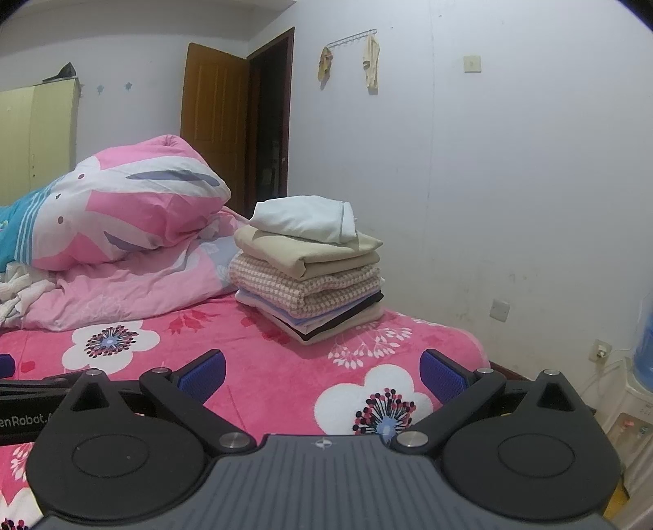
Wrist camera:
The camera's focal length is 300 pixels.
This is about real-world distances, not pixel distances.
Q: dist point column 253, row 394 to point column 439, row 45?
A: 154.7 centimeters
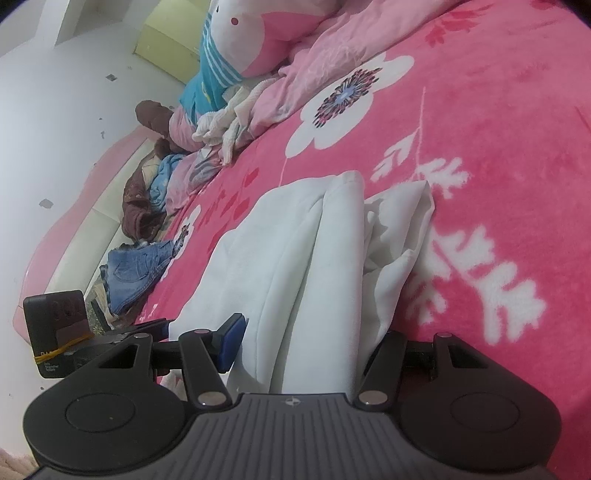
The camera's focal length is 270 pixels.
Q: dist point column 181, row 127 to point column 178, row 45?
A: 117.3 centimeters
